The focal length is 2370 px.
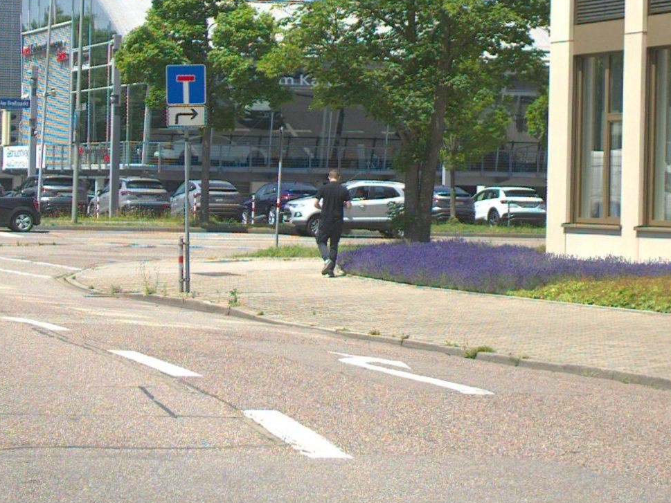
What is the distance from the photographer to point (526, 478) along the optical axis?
12.0m

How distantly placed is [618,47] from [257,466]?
3063cm

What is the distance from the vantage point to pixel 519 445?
1388cm

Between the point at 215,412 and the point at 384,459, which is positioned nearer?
the point at 384,459

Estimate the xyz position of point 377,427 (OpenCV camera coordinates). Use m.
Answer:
(0.26, 1.08, 14.70)

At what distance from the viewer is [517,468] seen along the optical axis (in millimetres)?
12477

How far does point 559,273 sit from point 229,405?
67.5 feet

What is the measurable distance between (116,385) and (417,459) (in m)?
4.83

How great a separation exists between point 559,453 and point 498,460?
715 mm

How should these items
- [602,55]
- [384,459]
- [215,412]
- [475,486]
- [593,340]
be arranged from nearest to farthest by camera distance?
[475,486] → [384,459] → [215,412] → [593,340] → [602,55]

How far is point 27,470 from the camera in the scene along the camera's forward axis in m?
11.6

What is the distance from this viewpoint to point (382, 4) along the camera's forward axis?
54.1 metres

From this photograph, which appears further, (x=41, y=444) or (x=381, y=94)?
(x=381, y=94)

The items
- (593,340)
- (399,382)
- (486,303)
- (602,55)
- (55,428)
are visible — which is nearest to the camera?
(55,428)

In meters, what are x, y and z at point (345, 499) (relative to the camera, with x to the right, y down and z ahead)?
(0.04, 1.12, 10.86)

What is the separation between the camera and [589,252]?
40503mm

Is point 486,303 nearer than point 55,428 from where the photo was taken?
No

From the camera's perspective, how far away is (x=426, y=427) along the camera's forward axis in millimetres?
14828

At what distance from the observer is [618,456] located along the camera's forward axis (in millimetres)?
13523

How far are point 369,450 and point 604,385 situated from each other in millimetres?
6073

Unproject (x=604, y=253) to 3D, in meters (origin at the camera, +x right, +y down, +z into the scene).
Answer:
(4.59, 0.03, 40.75)

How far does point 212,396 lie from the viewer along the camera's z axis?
1631 cm

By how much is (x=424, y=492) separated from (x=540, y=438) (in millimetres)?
3206
